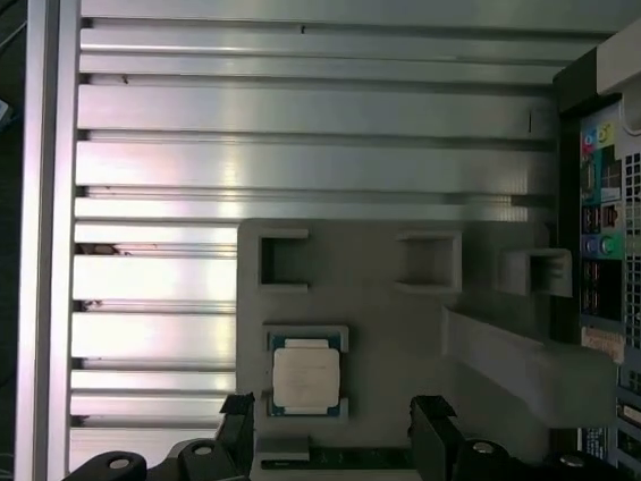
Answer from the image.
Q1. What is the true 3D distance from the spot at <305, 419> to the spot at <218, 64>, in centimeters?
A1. 25.0

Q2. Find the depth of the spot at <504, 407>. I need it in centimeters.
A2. 31.3

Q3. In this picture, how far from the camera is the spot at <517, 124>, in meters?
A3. 0.322

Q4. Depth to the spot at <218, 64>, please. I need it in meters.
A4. 0.312

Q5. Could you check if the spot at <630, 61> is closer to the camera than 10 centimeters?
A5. no

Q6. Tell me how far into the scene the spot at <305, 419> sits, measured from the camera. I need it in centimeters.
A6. 29.4

